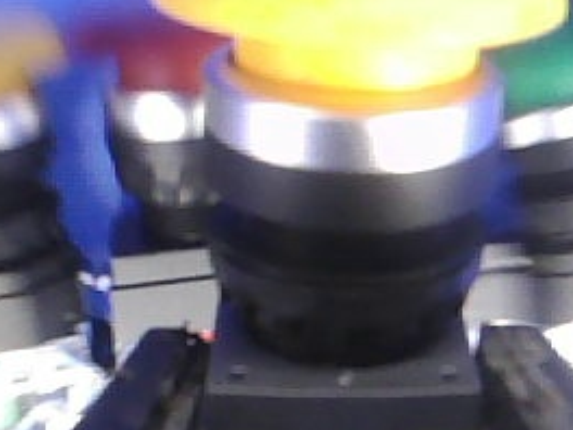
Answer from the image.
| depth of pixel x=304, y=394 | 9.7 cm |
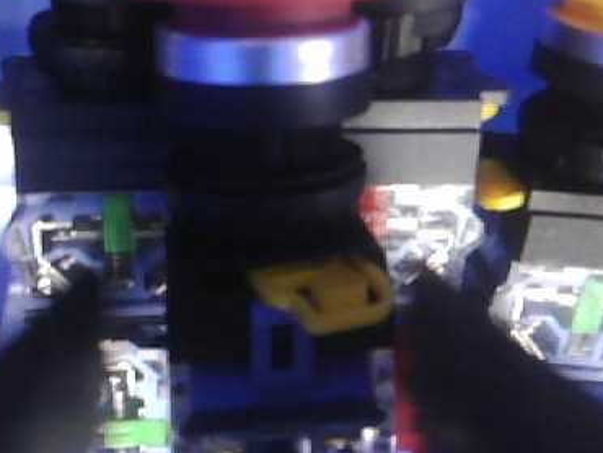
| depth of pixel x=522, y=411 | 8.0 cm |
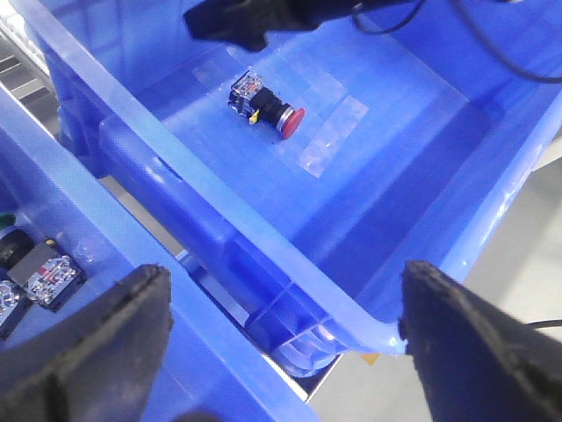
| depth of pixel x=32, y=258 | 31.8 cm |
